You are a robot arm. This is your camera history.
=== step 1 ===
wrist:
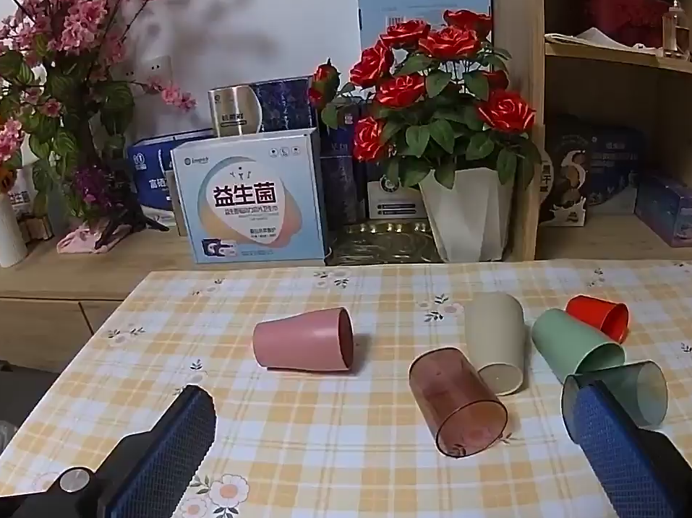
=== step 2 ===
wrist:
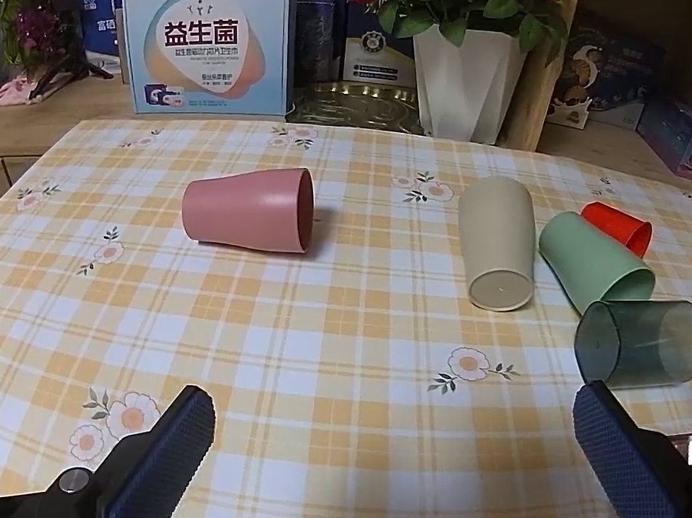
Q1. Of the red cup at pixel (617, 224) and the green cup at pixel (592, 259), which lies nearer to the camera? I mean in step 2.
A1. The green cup.

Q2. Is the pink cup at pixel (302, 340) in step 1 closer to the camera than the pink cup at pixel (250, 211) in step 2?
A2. No.

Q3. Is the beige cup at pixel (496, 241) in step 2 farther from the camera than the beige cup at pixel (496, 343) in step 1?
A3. No.

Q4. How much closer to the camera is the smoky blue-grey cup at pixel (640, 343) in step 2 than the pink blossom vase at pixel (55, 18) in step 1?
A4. 392 millimetres.

